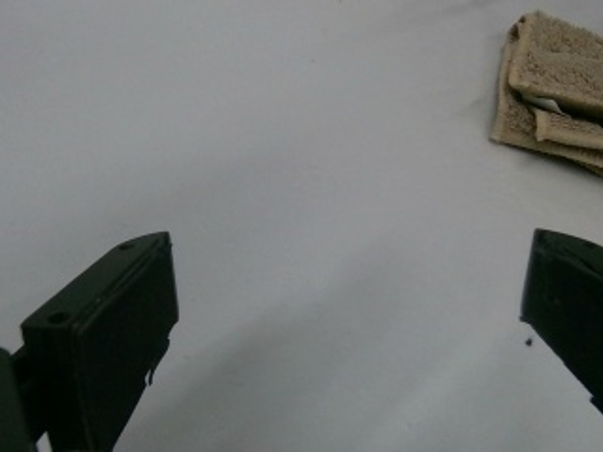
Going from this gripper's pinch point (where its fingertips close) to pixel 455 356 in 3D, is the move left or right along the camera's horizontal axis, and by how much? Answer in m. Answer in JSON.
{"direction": "right", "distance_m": 0.042}

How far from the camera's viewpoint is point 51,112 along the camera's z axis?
0.189 m

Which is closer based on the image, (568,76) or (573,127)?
(573,127)

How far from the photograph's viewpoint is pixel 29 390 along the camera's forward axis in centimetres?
6.0

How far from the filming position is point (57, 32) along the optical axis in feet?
0.742

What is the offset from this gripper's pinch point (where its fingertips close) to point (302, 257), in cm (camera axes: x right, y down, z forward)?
(-1.1, 0.4, 4.5)

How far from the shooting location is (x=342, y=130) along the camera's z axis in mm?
204

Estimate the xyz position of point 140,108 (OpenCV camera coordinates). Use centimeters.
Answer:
(-7.7, -5.7, 19.7)

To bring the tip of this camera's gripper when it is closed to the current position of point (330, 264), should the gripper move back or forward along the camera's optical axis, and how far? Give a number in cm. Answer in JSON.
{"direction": "forward", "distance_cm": 4.4}

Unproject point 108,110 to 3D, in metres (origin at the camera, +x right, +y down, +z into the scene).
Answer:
(-0.091, -0.055, 0.194)

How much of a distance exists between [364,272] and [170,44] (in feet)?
0.566

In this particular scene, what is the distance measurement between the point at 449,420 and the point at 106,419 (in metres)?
0.104

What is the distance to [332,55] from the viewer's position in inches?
9.62

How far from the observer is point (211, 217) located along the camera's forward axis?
0.539 feet

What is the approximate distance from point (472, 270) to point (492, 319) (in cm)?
2.1

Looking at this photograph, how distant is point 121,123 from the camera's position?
190mm

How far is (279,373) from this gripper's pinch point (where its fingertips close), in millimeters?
47

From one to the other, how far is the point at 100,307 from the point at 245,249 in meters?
0.091

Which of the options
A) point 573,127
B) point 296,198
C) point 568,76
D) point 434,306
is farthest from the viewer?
point 568,76

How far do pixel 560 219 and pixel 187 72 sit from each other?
19.9cm

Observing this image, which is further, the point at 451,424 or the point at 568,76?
the point at 568,76

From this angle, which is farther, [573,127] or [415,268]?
[573,127]

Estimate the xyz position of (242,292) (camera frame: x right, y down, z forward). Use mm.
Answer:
(-21, 24, 146)

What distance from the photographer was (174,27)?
24.2 centimetres

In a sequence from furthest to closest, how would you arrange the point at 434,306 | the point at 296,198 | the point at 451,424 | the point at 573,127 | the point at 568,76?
the point at 568,76, the point at 573,127, the point at 296,198, the point at 434,306, the point at 451,424

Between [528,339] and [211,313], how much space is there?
0.115 meters

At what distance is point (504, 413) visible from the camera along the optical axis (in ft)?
0.430
